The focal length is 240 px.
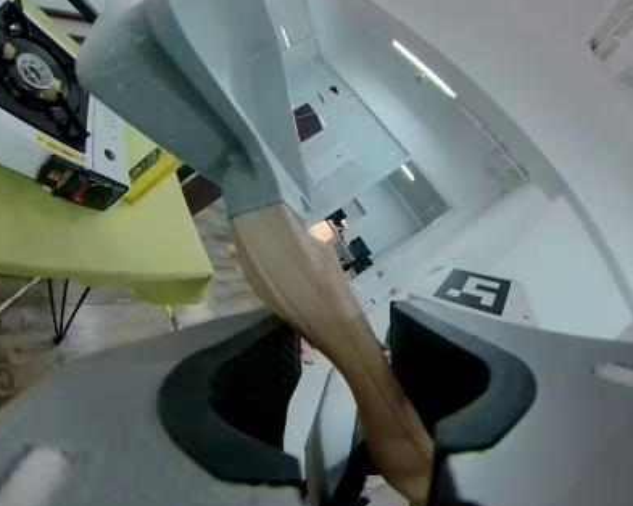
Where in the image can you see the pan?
(200, 23)

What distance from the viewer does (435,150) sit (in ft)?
9.515

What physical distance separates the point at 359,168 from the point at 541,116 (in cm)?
241.7

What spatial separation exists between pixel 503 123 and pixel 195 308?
7.340 ft

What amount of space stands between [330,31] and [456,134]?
2.671 meters

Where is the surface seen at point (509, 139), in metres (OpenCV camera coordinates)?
(1.150, -0.614, 1.063)

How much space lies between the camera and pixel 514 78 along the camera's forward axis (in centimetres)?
92.5

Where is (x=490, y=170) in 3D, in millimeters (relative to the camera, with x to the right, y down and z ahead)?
(2417, -1041, 2723)

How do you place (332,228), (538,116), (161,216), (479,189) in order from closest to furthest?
(161,216), (538,116), (479,189), (332,228)

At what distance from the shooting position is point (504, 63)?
93.3cm

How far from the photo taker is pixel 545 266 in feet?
3.130

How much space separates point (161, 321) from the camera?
125.9 cm

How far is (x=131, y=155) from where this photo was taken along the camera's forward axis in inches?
15.92

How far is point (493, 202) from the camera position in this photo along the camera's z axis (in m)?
2.732

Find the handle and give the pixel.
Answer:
(339, 311)

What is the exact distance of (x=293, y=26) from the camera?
2666mm

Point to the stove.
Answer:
(15, 95)

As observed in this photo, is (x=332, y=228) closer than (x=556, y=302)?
No

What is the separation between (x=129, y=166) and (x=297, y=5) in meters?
3.855

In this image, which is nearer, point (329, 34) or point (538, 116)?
point (538, 116)
